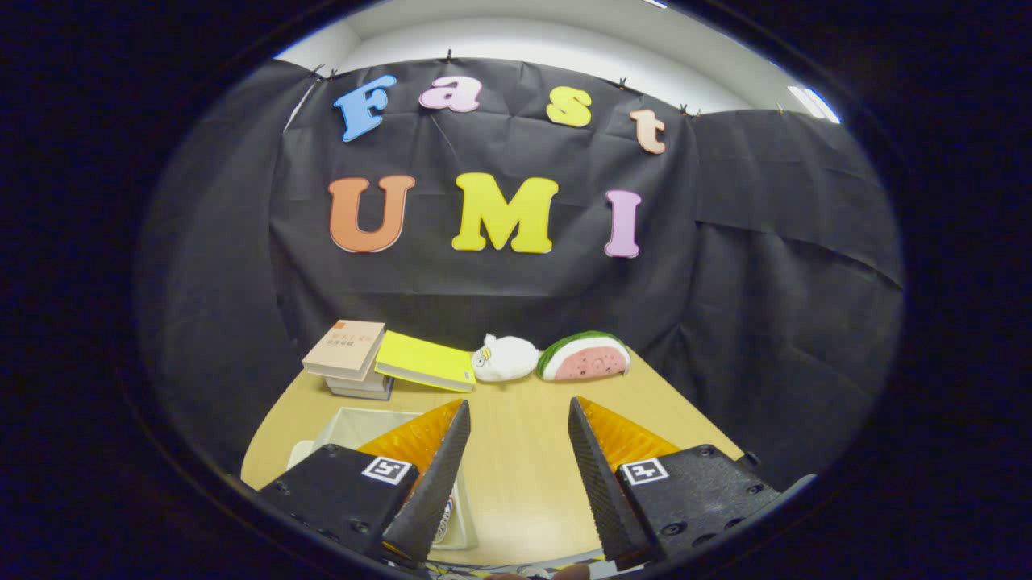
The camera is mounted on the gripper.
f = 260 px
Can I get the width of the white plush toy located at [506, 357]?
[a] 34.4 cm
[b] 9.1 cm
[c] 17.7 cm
c
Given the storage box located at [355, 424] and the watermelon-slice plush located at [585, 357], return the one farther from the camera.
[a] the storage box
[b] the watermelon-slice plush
b
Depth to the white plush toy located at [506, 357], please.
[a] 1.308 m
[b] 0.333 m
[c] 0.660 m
c
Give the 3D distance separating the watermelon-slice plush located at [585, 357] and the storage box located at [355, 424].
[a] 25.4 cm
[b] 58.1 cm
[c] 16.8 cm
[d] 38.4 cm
b
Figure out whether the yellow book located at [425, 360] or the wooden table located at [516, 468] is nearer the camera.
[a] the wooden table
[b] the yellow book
a
